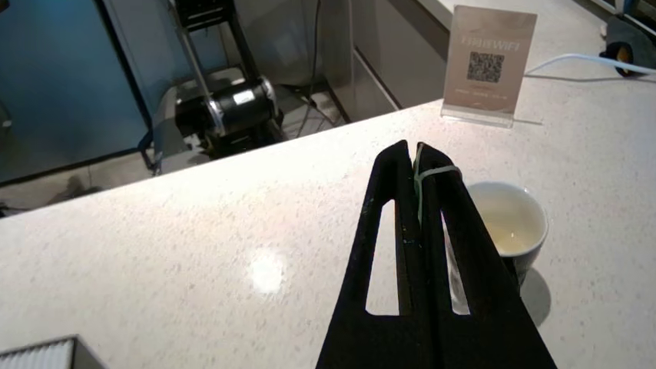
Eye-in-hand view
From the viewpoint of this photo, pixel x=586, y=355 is 44.4cm away.
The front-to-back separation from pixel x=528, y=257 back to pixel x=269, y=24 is 141.1cm.
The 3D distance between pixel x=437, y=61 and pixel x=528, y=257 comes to 70.1cm.
